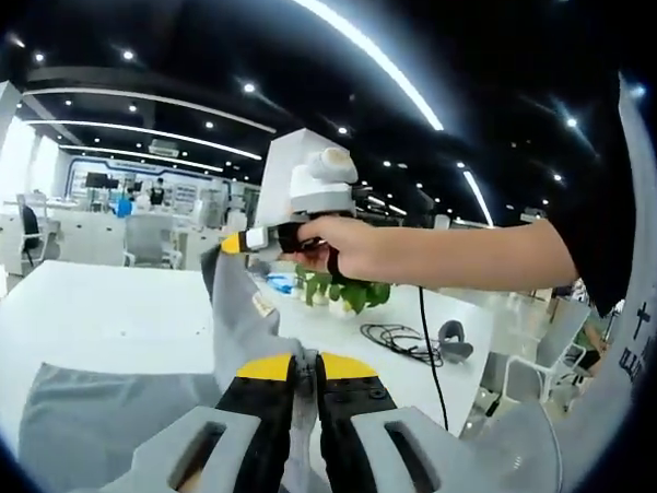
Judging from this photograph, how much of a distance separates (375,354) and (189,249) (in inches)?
101.38

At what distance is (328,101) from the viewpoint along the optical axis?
298.9 cm

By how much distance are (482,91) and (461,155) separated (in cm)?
177.5

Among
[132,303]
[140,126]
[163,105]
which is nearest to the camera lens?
[132,303]

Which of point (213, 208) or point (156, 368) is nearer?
point (156, 368)

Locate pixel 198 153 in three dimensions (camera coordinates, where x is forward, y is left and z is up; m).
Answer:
(4.996, 3.340, 2.440)

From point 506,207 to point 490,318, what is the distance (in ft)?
19.938

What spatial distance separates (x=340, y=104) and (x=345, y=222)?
3538 millimetres

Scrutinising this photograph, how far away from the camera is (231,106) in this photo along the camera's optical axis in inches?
124.15

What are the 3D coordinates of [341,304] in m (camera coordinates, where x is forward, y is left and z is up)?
(0.845, -0.050, -0.215)

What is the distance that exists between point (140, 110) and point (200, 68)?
204.0cm

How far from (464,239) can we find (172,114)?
16.680ft

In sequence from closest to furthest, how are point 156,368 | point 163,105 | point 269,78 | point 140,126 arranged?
point 156,368 → point 269,78 → point 163,105 → point 140,126

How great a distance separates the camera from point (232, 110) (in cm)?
329.9

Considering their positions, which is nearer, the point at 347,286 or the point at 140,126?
the point at 347,286

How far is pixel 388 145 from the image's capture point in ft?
12.982

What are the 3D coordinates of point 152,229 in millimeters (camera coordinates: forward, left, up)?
(1927, 1846, 193)

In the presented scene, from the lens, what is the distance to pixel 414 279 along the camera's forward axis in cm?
19.1

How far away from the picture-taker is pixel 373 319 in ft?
2.954

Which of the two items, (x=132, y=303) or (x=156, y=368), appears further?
(x=132, y=303)

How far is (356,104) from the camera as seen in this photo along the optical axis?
297.5 centimetres

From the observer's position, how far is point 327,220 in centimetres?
23.0

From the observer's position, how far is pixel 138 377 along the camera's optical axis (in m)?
0.260
